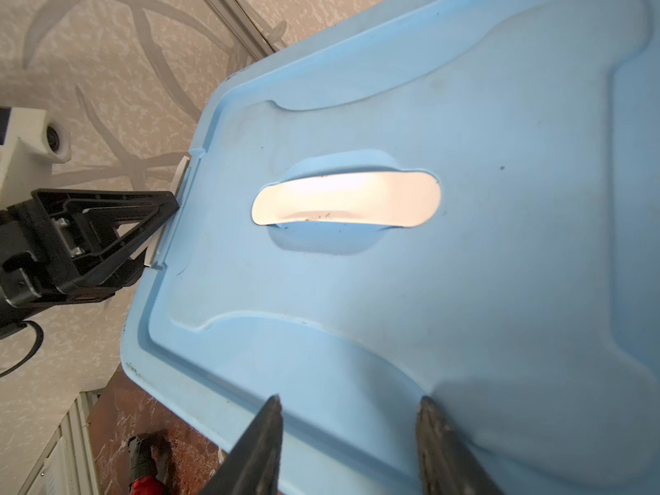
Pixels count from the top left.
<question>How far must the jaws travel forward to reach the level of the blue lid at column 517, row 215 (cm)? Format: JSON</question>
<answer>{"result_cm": 2.7}</answer>
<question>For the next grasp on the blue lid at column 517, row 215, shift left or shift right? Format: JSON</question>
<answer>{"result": "right"}</answer>
